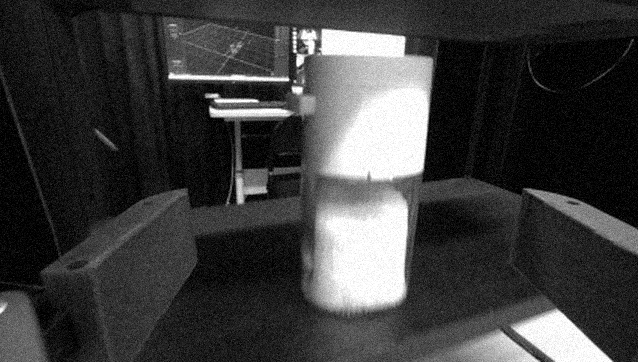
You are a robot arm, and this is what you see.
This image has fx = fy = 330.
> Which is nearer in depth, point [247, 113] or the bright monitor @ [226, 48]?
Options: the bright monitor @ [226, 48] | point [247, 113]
point [247, 113]
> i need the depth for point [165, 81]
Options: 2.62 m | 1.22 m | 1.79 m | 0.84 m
1.79 m
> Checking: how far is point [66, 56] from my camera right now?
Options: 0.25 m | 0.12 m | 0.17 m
0.25 m
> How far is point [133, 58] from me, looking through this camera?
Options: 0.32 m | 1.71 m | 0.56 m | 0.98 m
1.71 m
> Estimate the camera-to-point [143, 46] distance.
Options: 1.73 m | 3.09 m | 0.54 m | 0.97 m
1.73 m
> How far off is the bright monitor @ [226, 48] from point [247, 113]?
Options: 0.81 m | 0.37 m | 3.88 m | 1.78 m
0.81 m
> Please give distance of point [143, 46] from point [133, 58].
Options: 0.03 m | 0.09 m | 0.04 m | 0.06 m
0.09 m
